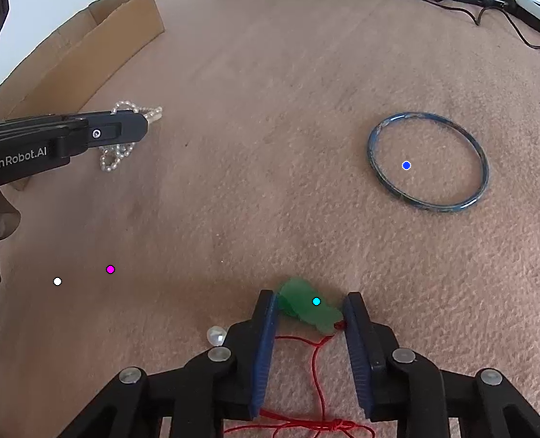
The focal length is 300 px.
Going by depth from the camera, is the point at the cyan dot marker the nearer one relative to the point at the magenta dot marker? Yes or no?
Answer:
Yes.
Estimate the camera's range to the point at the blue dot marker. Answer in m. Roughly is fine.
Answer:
About 0.14 m.
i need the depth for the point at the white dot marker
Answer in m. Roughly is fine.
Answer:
About 0.15 m.
